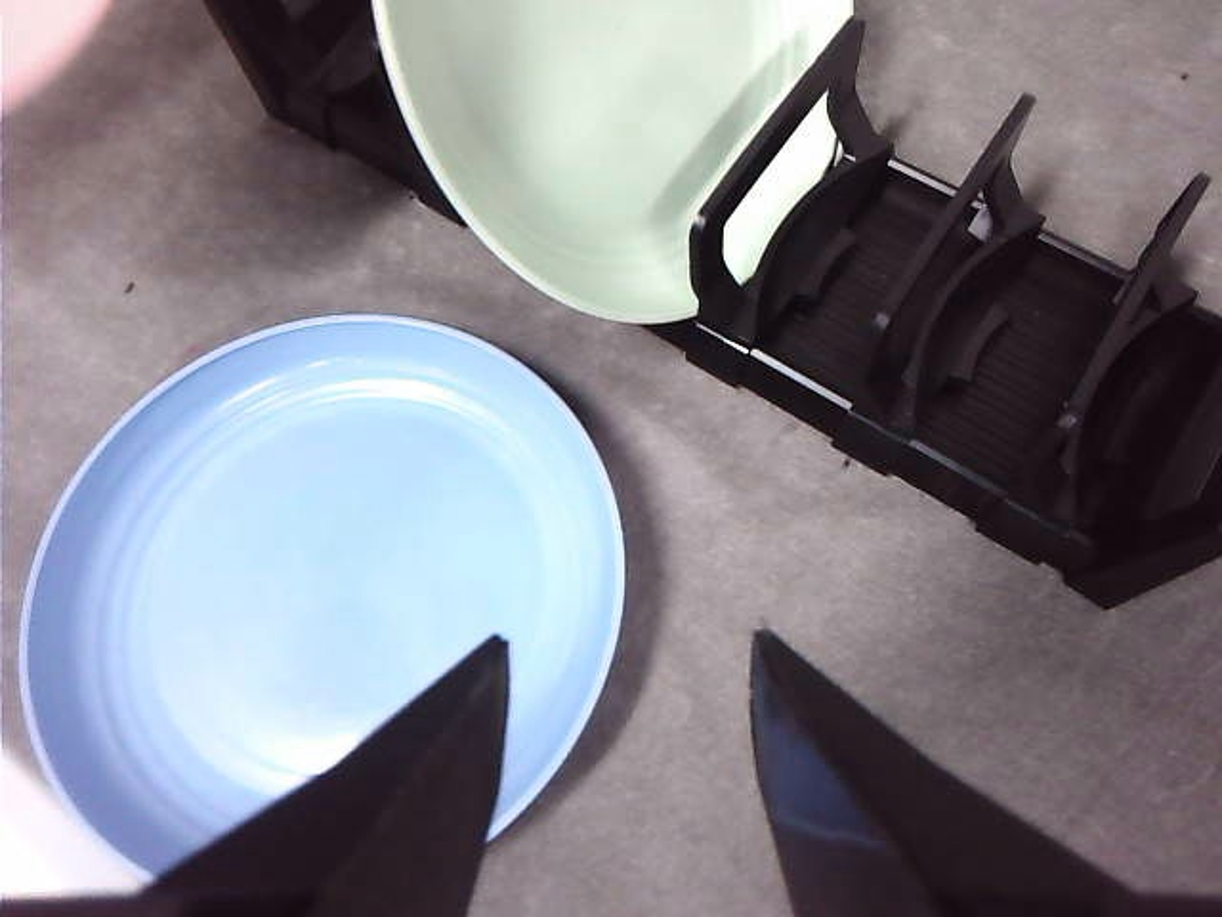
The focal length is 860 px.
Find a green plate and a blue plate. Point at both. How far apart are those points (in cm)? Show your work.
Green plate: at (594, 134), depth ≈ 30.3 cm
Blue plate: at (316, 562), depth ≈ 31.0 cm
Offset across the image ≈ 18.1 cm
Depth offset = 31.0 − 30.3 = 0.7 cm
Distance = √(offset across the image² + depth offset²) = √(18.1² + 0.7²) = 18.1 cm
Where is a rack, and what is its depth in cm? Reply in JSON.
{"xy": [955, 325], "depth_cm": 31.8}
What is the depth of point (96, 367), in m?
0.348
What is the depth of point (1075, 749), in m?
0.279
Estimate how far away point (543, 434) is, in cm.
31.1
